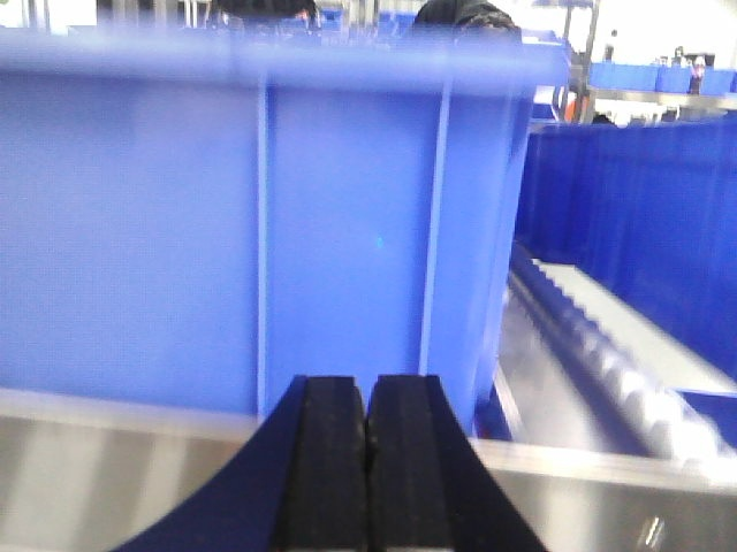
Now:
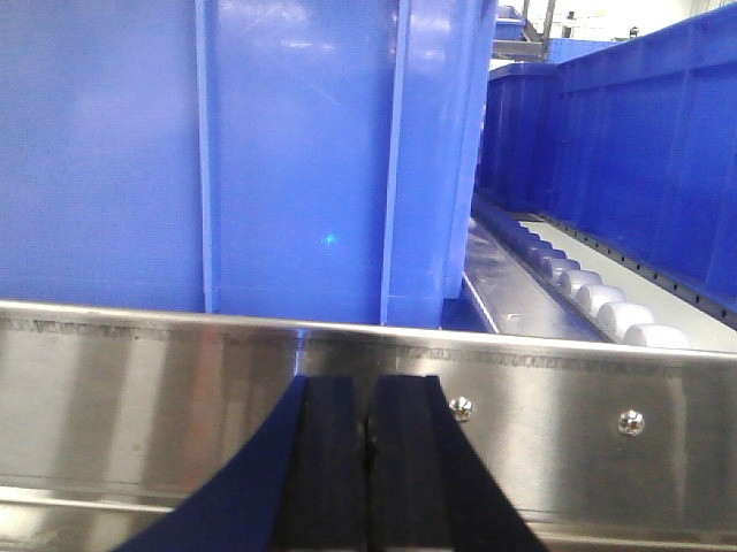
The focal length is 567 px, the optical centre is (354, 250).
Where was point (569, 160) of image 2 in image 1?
[604, 221]
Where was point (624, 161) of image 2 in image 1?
[657, 233]
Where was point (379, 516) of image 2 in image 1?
on the gripper
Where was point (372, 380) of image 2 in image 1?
hidden
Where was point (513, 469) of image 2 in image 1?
out of view
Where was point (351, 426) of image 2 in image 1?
on the gripper
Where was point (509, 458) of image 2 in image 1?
out of view
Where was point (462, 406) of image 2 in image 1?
hidden
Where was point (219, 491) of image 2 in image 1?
on the gripper
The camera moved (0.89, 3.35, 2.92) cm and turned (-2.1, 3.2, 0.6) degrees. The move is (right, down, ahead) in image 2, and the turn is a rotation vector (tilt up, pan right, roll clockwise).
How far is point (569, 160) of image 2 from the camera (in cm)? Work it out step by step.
In image 1: (604, 221)
Lens distortion: small
With the camera's turn undone = (604, 221) rotated by (2.1, -3.2, -0.6) degrees = (567, 199)
Shift in y = 199 − 160 = 39 px
Pixels from centre = 199 − 250 = -51 px
Depth = (focal length × move down − pixels from centre × move ahead) ÷ shift = (567 × 3.35 − (-51) × 2.92) ÷ 39 = (1899.45 − (-148.92)) ÷ 39 = 2048.37 ÷ 39 = 52.5 cm
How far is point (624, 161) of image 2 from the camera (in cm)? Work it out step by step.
In image 1: (657, 233)
Lens distortion: small
With the camera's turn undone = (657, 233) rotated by (2.1, -3.2, -0.6) degrees = (618, 210)
Shift in y = 210 − 161 = 49 px
Pixels from centre = 210 − 250 = -40 px
Depth = (focal length × move down − pixels from centre × move ahead) ÷ shift = (567 × 3.35 − (-40) × 2.92) ÷ 49 = (1899.45 − (-116.8)) ÷ 49 = 2016.25 ÷ 49 = 41.1 cm
